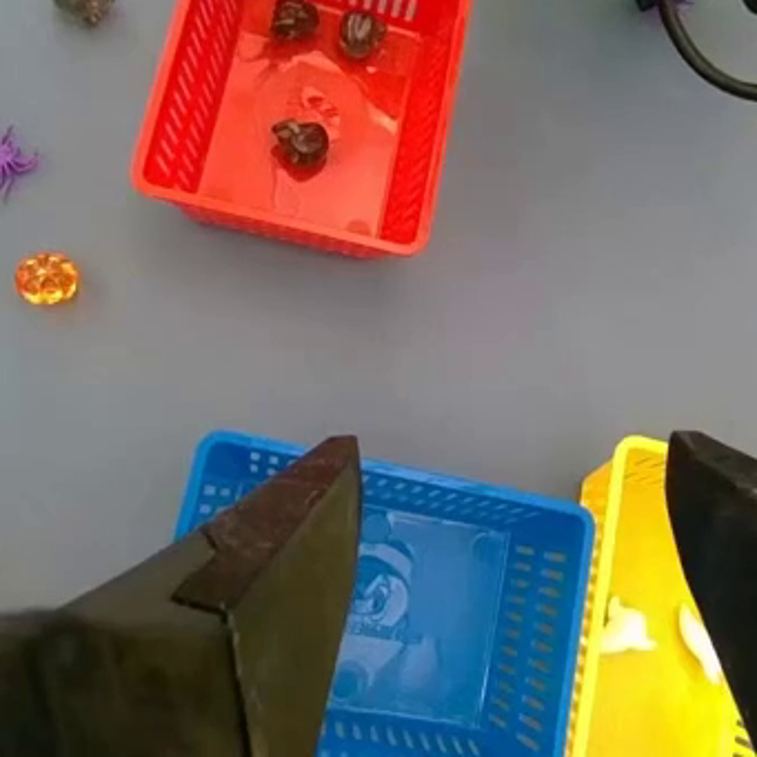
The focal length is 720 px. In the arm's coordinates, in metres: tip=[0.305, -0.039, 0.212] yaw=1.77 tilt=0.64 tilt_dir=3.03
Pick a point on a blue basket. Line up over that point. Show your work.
Blue basket: at (405, 558)
Where the gripper would land: (357, 513)
Error right in the picture ≈ 0.021 m
Error up in the picture ≈ -0.018 m
Picture right, in the arm's axes = (cos(yaw), sin(yaw)) = (cos(1.77), sin(1.77)) = (-0.198, 0.980)
Picture up, in the arm's axes = (-sin(yaw), cos(yaw)) = (-0.980, -0.198)
Move = error right × picture right + error up × picture up = 0.021 × (-0.198, 0.980) + (-0.018) × (-0.980, -0.198) = (0.013, 0.024) m
New position = tip + move = (0.305, -0.039) + (0.013, 0.024) = (0.318, -0.015) m
Distance to move = √(0.013² + 0.024²) = 0.027 m
Lined up to begin with (within 0.02 m)? 0.027 ≥ 0.02, so no
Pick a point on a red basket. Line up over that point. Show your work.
Red basket: at (303, 101)
Where the gripper would land: (357, 513)
Error right in the picture ≈ -0.034 m
Error up in the picture ≈ 0.191 m
Picture right, in the arm's axes = (cos(yaw), sin(yaw)) = (cos(1.77), sin(1.77)) = (-0.198, 0.980)
Picture up, in the arm's axes = (-sin(yaw), cos(yaw)) = (-0.980, -0.198)
Move = error right × picture right + error up × picture up = -0.034 × (-0.198, 0.980) + 0.191 × (-0.980, -0.198) = (-0.180, -0.071) m
New position = tip + move = (0.305, -0.039) + (-0.180, -0.071) = (0.125, -0.110) m
Distance to move = √((-0.180)² + (-0.071)²) = 0.193 m
Lined up to begin with (within 0.02 m)? 0.193 ≥ 0.02, so no
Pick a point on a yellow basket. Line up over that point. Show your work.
Yellow basket: at (669, 604)
Where the gripper would land: (357, 513)
Error right in the picture ≈ 0.149 m
Error up in the picture ≈ -0.041 m
Picture right, in the arm's axes = (cos(yaw), sin(yaw)) = (cos(1.77), sin(1.77)) = (-0.198, 0.980)
Picture up, in the arm's axes = (-sin(yaw), cos(yaw)) = (-0.980, -0.198)
Move = error right × picture right + error up × picture up = 0.149 × (-0.198, 0.980) + (-0.041) × (-0.980, -0.198) = (0.011, 0.154) m
New position = tip + move = (0.305, -0.039) + (0.011, 0.154) = (0.316, 0.115) m
Distance to move = √(0.011² + 0.154²) = 0.154 m
Lined up to begin with (within 0.02 m)? 0.154 ≥ 0.02, so no
